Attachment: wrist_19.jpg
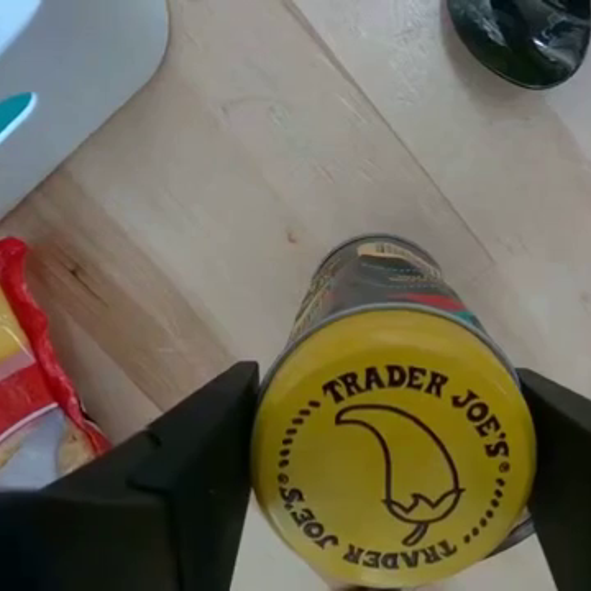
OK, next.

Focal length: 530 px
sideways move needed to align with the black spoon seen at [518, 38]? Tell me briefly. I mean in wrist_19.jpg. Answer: 1.6 in to the right, approximately.
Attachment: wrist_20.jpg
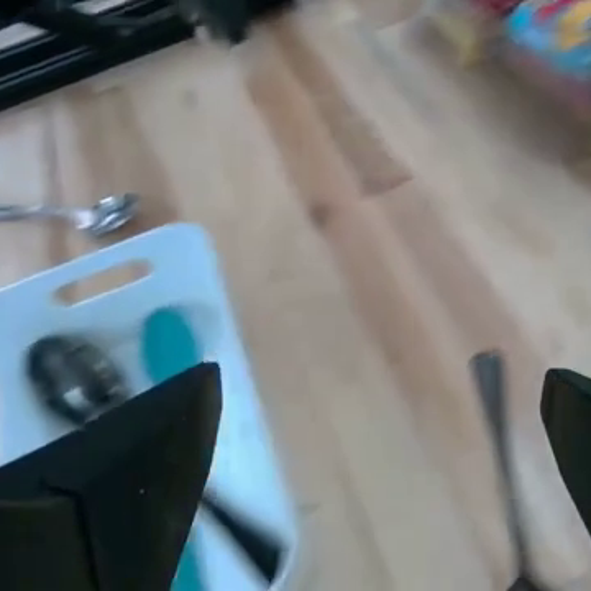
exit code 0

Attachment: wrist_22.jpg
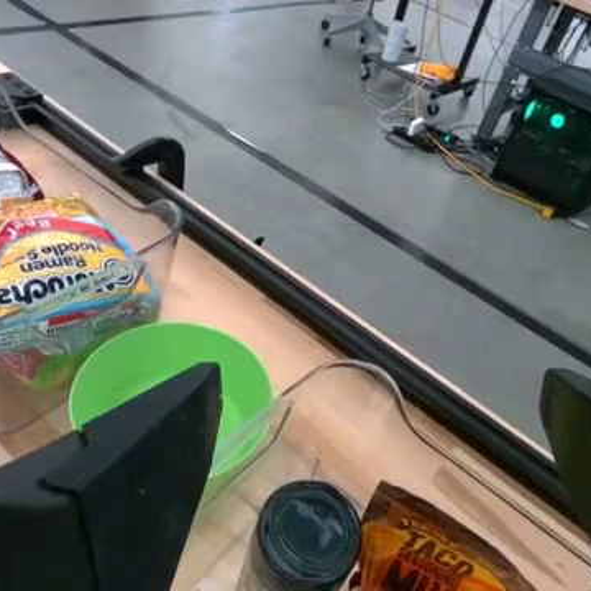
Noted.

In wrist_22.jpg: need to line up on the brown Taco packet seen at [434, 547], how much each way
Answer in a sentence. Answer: Translate 1.4 in to the right and 5.6 in down.
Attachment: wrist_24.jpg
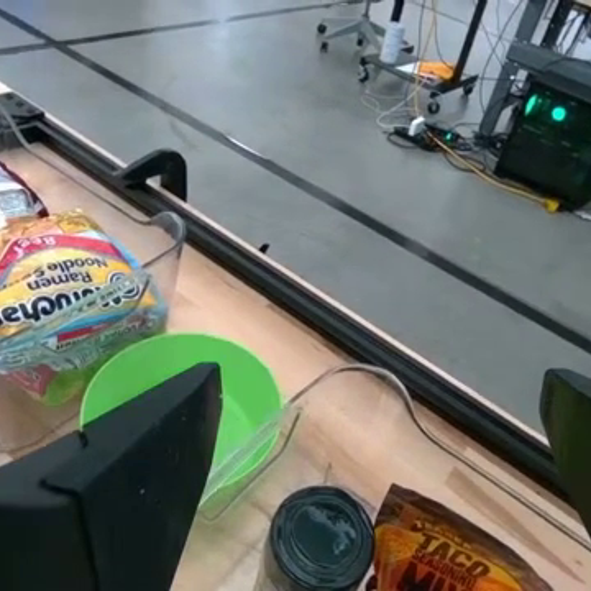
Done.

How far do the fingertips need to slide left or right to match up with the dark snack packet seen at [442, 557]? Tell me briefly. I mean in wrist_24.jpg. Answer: 1.6 in to the right.
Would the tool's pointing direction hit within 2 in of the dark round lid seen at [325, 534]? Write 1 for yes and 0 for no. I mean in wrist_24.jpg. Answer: 0
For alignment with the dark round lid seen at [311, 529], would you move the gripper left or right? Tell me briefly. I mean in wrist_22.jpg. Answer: My answer: left.
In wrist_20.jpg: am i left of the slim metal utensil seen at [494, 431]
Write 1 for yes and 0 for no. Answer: 1
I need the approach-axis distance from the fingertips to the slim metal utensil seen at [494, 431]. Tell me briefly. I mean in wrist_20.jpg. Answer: Roughly 5.8 in ahead of the tips.
